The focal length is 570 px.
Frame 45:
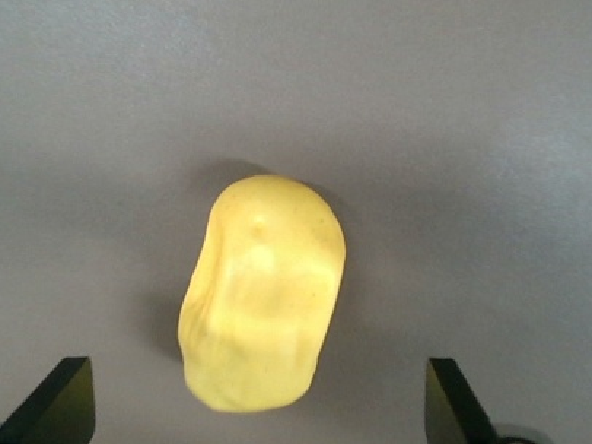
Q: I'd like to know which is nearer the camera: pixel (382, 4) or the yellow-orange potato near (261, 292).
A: Measured from the camera, the closer of pixel (382, 4) and the yellow-orange potato near (261, 292) is the yellow-orange potato near (261, 292).
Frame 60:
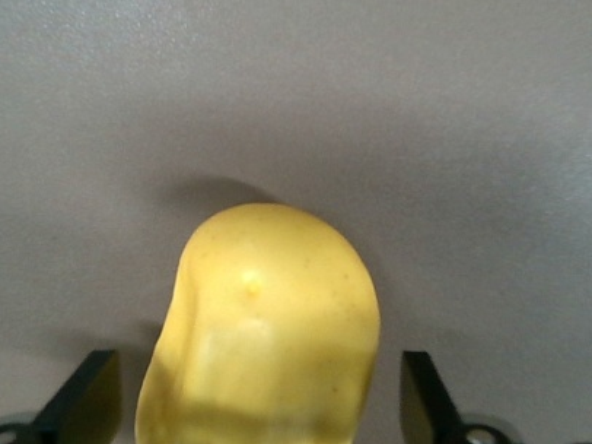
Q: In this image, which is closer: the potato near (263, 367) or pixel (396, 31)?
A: In the depth comparison of the potato near (263, 367) and pixel (396, 31), the closer one is the potato near (263, 367).
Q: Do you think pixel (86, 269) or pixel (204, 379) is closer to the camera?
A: Between pixel (204, 379) and pixel (86, 269), the nearer to the camera turns out to be pixel (204, 379).
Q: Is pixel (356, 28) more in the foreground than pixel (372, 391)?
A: yep
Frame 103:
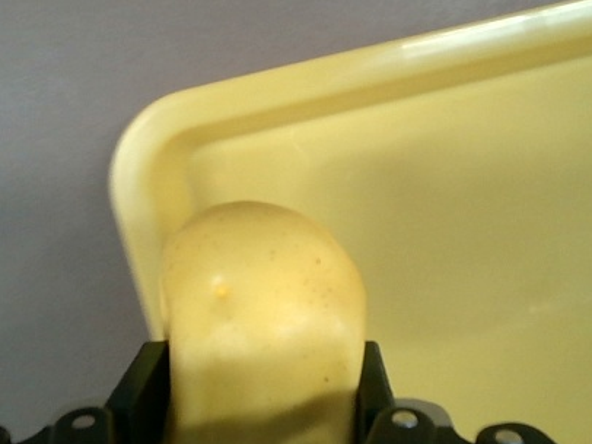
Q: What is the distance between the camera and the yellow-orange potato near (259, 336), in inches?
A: The camera depth at the yellow-orange potato near (259, 336) is 4.9 inches.
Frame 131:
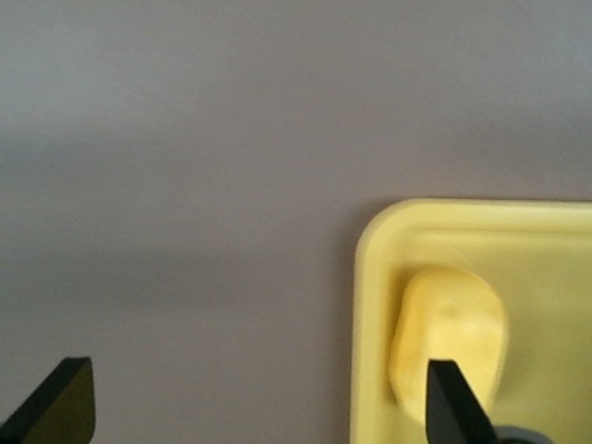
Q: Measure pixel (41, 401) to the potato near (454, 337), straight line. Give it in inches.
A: The straight-line distance between pixel (41, 401) and the potato near (454, 337) is 9.6 inches.
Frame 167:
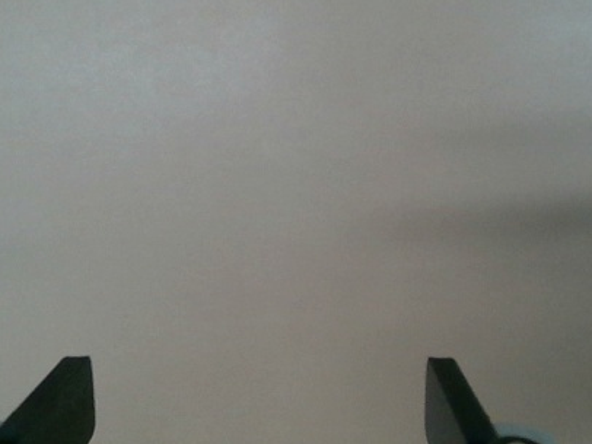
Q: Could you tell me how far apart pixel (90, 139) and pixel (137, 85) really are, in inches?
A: The vector from pixel (90, 139) to pixel (137, 85) has a length of 3.2 inches.
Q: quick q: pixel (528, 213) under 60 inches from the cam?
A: yep
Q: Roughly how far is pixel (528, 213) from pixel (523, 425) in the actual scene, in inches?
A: As the crow flies, pixel (528, 213) to pixel (523, 425) is 9.4 inches.
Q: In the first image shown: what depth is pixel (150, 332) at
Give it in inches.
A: The camera sees pixel (150, 332) at a depth of 9.4 inches.
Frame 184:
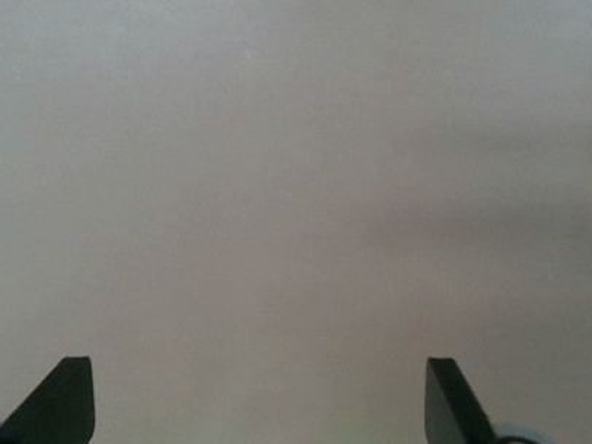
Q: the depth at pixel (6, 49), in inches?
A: As far as I can tell, pixel (6, 49) is 24.1 inches from the camera.
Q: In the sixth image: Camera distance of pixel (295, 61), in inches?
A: In camera coordinates, pixel (295, 61) has a depth of 23.4 inches.
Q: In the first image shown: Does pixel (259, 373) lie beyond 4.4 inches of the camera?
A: yep
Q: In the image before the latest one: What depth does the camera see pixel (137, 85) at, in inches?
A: The estimated depth of pixel (137, 85) from the camera is 23.7 inches.
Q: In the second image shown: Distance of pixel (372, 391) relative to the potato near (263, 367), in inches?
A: The distance separating the potato near (263, 367) and pixel (372, 391) is roughly 2.6 inches.
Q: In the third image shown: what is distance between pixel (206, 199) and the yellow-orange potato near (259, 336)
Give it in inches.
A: Taking depth into account, pixel (206, 199) and the yellow-orange potato near (259, 336) are 5.3 inches apart.
